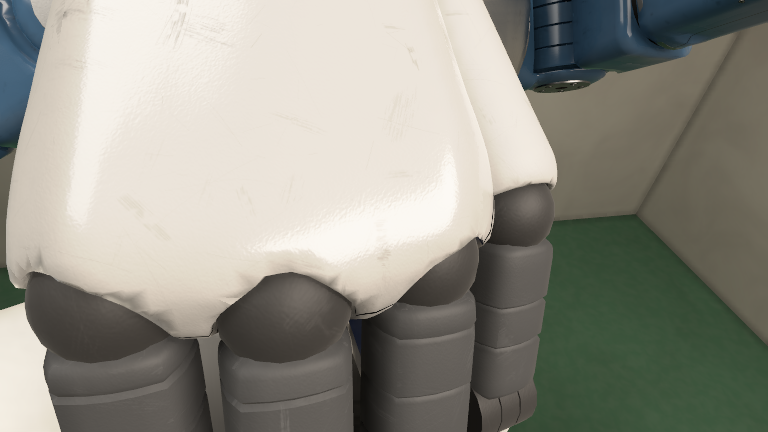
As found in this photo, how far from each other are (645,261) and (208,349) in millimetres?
2649

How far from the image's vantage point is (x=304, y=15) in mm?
90

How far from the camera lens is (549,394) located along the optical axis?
1.75 meters

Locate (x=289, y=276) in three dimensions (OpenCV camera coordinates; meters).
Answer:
(-0.015, 0.010, 0.078)

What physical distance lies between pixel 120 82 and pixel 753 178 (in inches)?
101.21

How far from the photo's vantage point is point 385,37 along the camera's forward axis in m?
0.09

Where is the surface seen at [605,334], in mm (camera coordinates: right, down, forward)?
(922, 493, 2001)

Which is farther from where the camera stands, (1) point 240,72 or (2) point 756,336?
(2) point 756,336

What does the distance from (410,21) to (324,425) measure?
0.08 metres

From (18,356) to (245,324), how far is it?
9.9 cm

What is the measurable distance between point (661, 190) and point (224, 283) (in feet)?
9.43

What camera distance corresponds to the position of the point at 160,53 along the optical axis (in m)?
0.08

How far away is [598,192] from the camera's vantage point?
99.05 inches

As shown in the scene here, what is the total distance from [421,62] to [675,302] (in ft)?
8.27

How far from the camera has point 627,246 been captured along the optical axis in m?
2.48

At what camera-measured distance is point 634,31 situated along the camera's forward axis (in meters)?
0.46

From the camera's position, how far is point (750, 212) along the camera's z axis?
2086 millimetres

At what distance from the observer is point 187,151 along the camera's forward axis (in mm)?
77

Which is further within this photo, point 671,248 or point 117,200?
point 671,248

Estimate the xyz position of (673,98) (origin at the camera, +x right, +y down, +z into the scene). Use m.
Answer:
(1.340, -0.544, 2.227)

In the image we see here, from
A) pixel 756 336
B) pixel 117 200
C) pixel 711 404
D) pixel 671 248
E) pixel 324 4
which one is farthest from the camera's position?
pixel 671 248

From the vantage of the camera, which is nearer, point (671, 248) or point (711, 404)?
point (711, 404)

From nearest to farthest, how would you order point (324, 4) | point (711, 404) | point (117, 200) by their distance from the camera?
point (117, 200) → point (324, 4) → point (711, 404)
